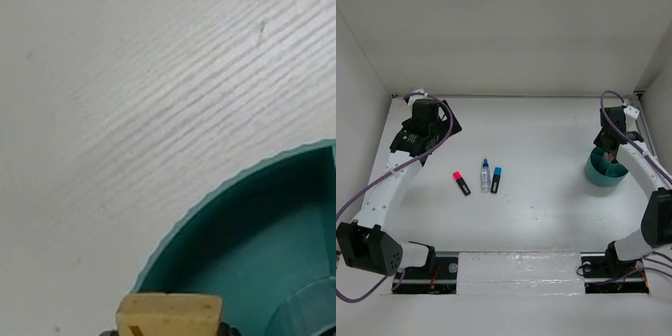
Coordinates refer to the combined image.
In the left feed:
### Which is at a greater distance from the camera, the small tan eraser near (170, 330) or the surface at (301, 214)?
the surface at (301, 214)

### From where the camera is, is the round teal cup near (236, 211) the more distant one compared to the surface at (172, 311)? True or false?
true

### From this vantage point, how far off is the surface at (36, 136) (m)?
0.290 metres

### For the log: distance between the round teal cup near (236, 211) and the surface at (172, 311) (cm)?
10.6 centimetres

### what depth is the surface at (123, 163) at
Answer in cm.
28.4 centimetres

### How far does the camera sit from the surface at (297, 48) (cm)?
27.7 centimetres

